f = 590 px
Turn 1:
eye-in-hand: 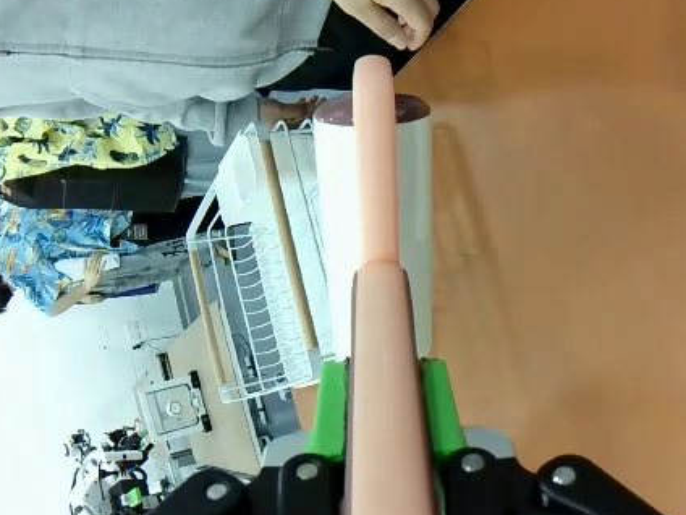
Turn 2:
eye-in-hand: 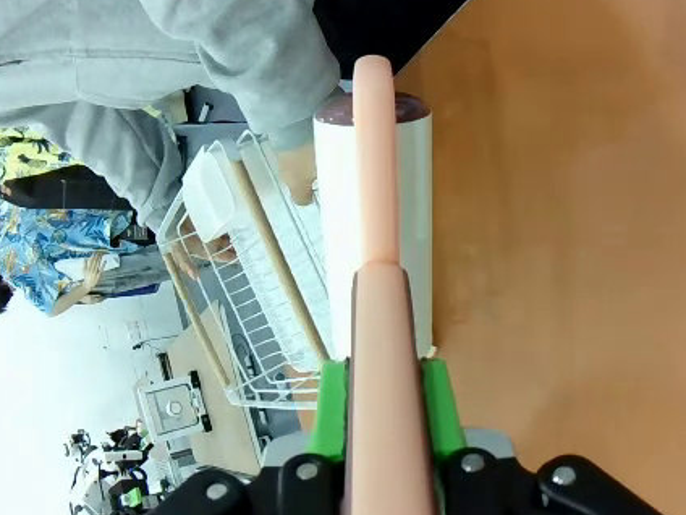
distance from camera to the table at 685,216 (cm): 37
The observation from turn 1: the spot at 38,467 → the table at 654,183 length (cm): 466
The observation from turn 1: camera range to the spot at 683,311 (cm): 38
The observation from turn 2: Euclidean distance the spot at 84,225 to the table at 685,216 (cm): 222
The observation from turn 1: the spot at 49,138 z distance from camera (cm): 161
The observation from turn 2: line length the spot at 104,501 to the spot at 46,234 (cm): 157
